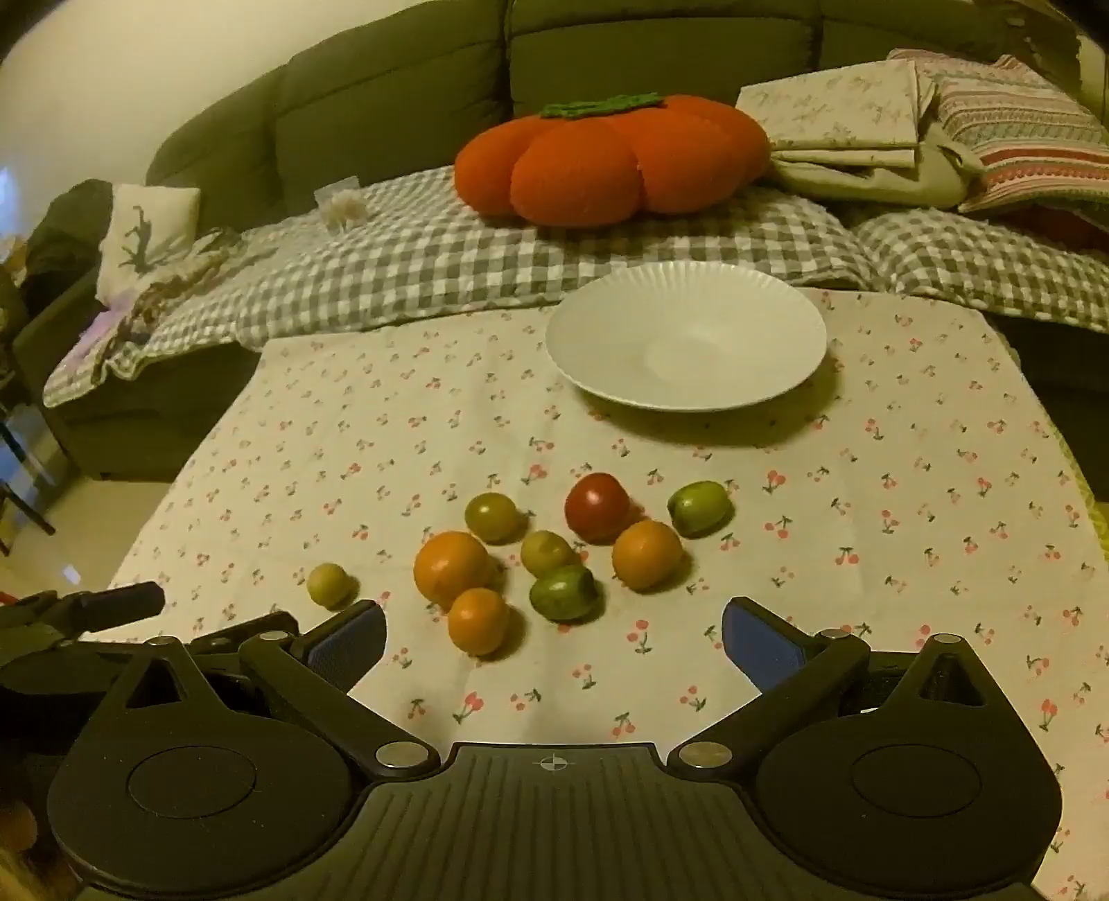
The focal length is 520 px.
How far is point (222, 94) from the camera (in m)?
0.913
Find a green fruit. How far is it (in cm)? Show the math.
Position in the image: (699, 508)
Opposite edges: (690, 484), (709, 532)
Size in pixels = √((709 - 690)² + (532 - 484)²) = 52 px
Physical size ≈ 2.9 cm
Depth = focal length · physical size / size in pixels = 520 · 2.9 / 52 = 29.0 cm
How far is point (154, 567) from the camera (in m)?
0.353
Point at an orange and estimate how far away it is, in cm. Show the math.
Position in the image: (479, 611)
Opposite edges: (463, 651), (493, 591)
Size in pixels = √((493 - 463)² + (651 - 591)²) = 67 px
Physical size ≈ 3.4 cm
Depth = focal length · physical size / size in pixels = 520 · 3.4 / 67 = 26.4 cm
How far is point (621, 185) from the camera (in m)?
0.421
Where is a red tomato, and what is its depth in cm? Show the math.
Position in the image: (598, 504)
Opposite edges: (574, 532), (620, 485)
Size in pixels = √((620 - 574)² + (532 - 485)²) = 66 px
Physical size ≈ 3.7 cm
Depth = focal length · physical size / size in pixels = 520 · 3.7 / 66 = 29.2 cm
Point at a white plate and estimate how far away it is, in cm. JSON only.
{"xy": [687, 336], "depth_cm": 41.2}
